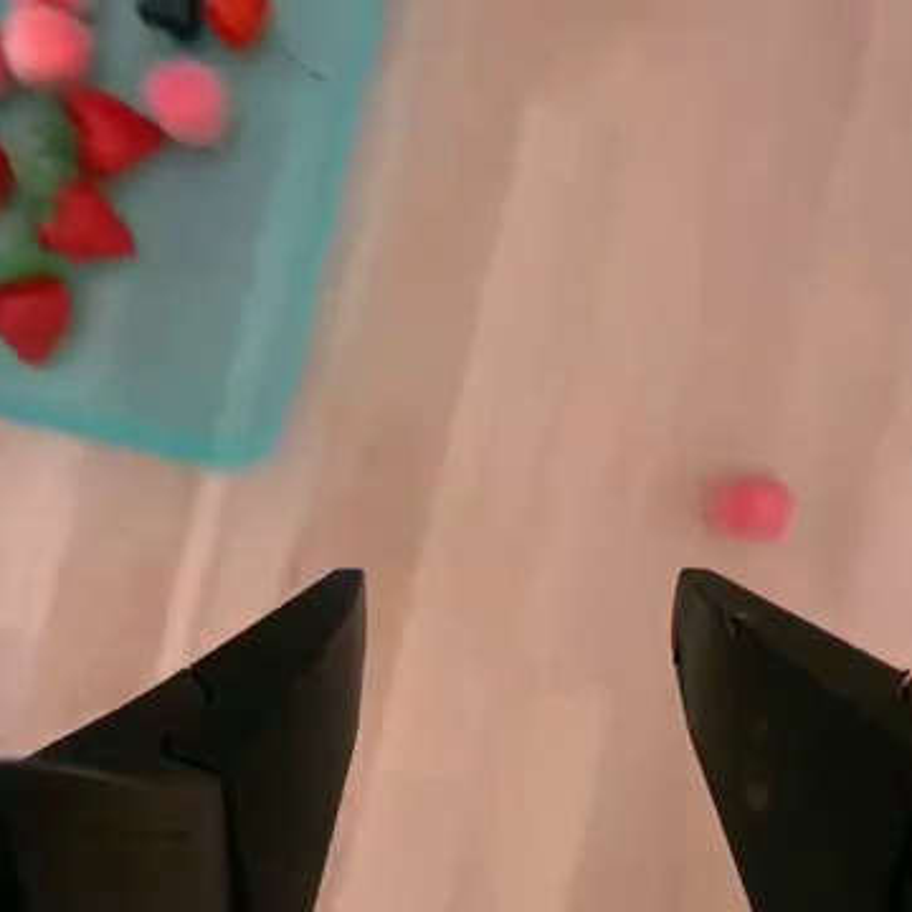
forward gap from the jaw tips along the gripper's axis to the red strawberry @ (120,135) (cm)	23.7
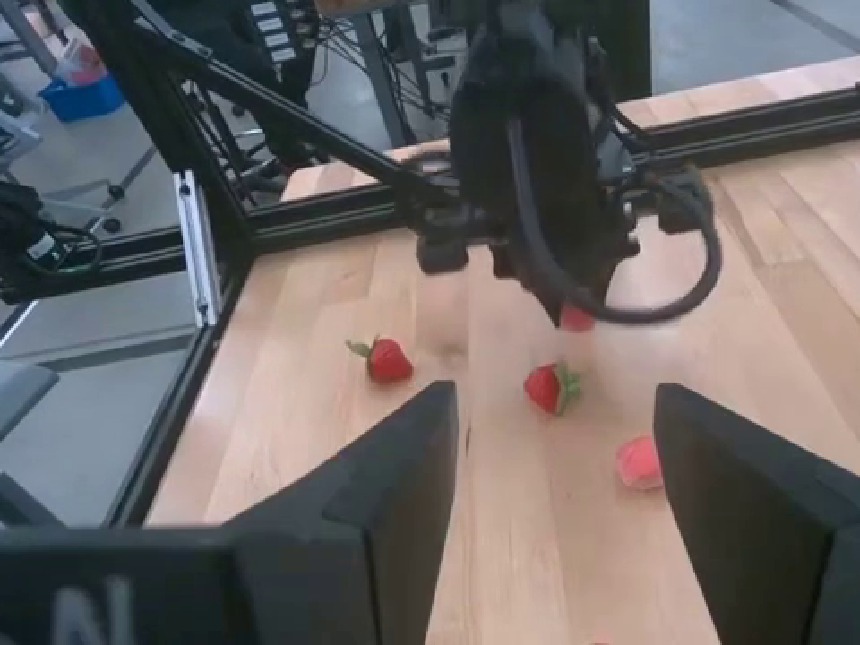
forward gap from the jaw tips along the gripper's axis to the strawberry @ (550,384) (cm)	25.7
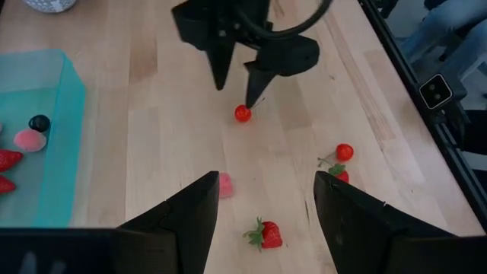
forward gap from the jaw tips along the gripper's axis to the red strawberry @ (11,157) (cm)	20.4
